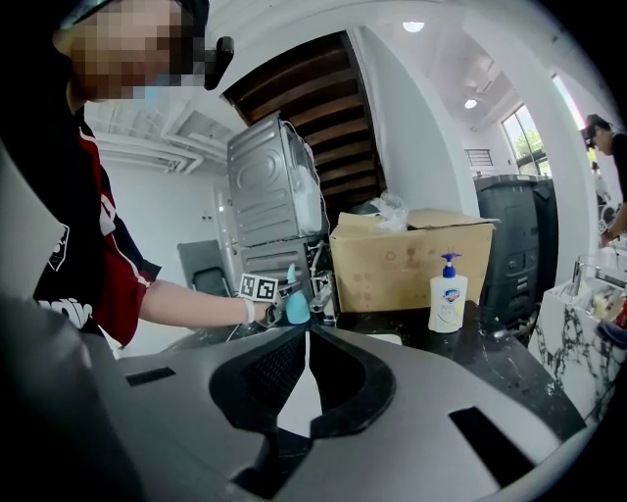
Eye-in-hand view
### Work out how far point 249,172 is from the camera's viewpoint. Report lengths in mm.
Its depth is about 883 millimetres.

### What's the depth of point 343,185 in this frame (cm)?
Around 228.8 centimetres.

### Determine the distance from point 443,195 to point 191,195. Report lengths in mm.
They're about 2994 millimetres apart.

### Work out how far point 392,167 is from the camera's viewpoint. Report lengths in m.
Roughly 1.548 metres from the viewpoint.

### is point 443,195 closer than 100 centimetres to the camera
yes

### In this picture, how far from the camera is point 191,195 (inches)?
Close to 74.7 inches.

